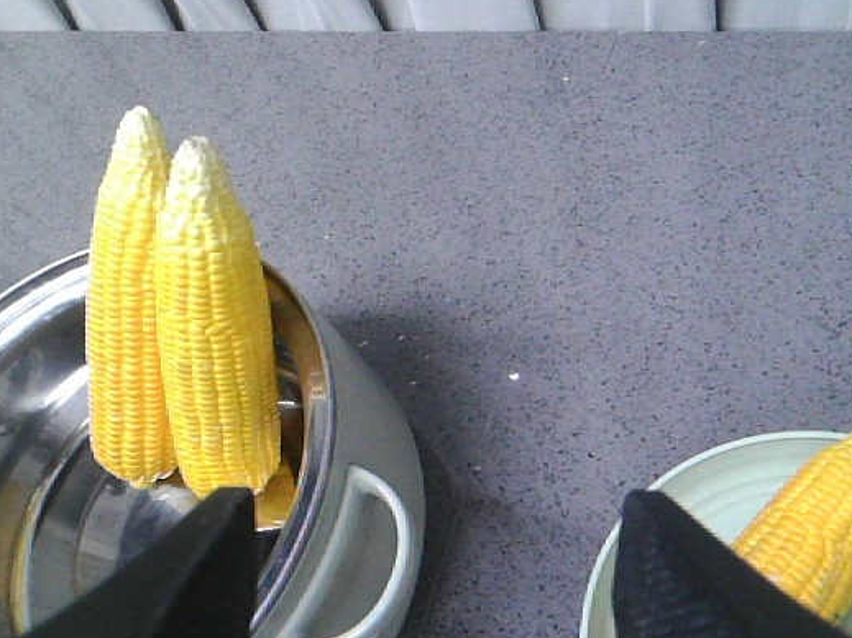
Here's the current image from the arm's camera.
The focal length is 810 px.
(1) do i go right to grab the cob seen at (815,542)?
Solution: yes
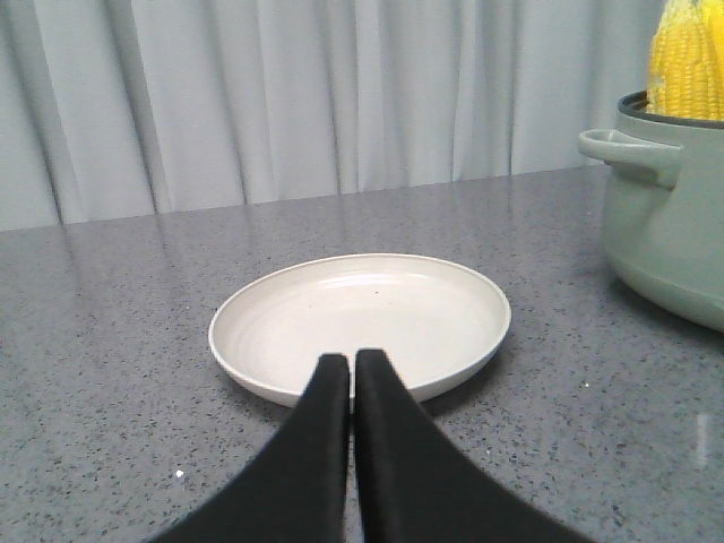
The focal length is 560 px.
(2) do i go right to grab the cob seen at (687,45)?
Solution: yes
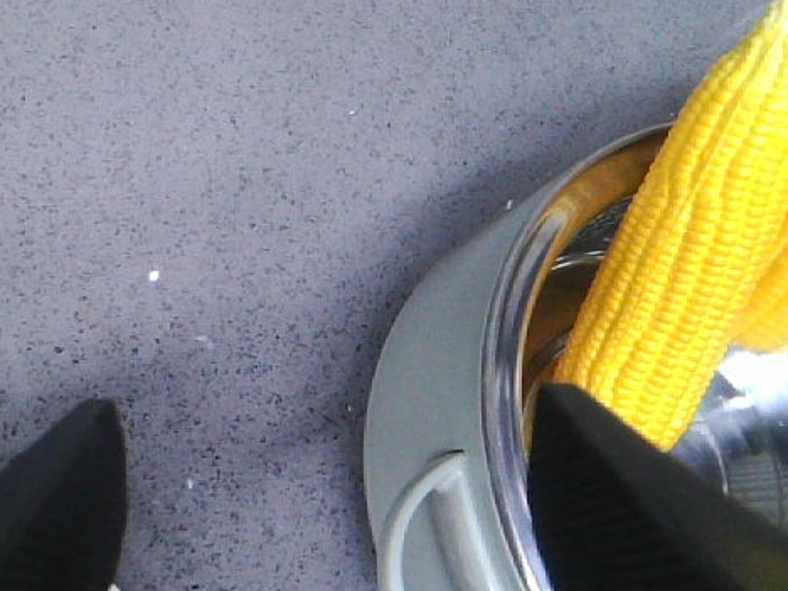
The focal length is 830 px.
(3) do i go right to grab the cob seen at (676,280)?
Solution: yes
